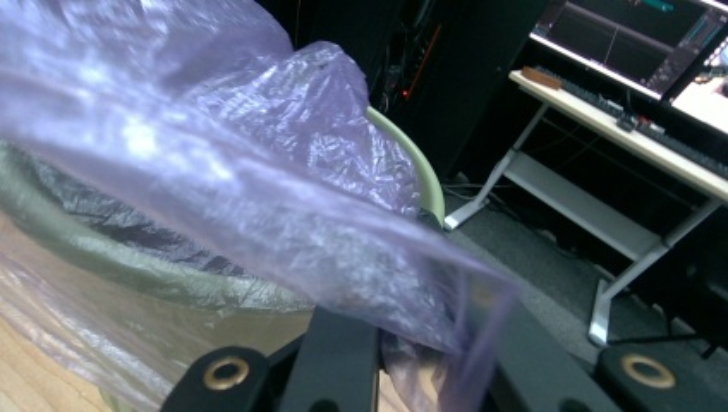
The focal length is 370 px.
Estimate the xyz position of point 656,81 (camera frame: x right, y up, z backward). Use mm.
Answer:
(1165, 494, -1470)

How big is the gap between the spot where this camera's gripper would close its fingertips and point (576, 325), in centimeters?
176.8

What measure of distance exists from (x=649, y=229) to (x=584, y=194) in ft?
1.07

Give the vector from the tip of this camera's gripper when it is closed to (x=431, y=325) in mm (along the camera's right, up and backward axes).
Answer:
(4, -16, 42)

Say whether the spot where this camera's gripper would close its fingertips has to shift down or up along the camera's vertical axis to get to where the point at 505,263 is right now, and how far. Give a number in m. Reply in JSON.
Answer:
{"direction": "down", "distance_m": 0.260}

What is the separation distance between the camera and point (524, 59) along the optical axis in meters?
1.64

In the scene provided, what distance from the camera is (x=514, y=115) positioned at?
1.77 meters

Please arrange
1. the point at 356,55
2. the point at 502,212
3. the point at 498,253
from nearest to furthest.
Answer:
1. the point at 356,55
2. the point at 498,253
3. the point at 502,212

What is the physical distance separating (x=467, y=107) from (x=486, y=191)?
0.47 metres

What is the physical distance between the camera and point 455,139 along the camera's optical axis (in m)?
1.76

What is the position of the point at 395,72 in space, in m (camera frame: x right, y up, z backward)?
(0.170, 0.695, -1.947)

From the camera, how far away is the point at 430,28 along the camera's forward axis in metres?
1.93

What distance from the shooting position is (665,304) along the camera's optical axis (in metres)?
1.74

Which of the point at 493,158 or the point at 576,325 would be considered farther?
the point at 493,158

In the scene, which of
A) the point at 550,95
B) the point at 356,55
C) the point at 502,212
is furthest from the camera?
the point at 502,212

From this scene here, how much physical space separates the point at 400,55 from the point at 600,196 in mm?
1210

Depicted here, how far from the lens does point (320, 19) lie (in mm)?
1461

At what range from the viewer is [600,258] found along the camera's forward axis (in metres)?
1.94

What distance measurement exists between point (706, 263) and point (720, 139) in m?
0.49

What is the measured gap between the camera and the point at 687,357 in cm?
162.3

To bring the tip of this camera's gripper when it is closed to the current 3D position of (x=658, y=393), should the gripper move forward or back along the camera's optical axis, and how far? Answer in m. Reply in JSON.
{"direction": "back", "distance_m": 0.063}

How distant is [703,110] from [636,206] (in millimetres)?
469

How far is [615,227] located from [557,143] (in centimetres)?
47.3

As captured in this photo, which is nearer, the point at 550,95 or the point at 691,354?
the point at 550,95

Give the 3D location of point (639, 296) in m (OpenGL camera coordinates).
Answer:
(1.354, -0.442, -1.814)

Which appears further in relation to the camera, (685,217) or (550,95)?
(685,217)

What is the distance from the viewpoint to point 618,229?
66.73 inches
